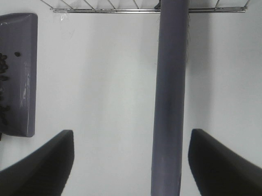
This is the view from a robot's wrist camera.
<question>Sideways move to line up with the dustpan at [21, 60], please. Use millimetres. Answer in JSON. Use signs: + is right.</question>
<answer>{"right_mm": -195}</answer>
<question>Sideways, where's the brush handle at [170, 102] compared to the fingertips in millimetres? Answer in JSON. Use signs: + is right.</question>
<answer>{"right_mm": 38}</answer>
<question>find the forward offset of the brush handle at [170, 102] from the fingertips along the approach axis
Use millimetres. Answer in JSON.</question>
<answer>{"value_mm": 71}</answer>
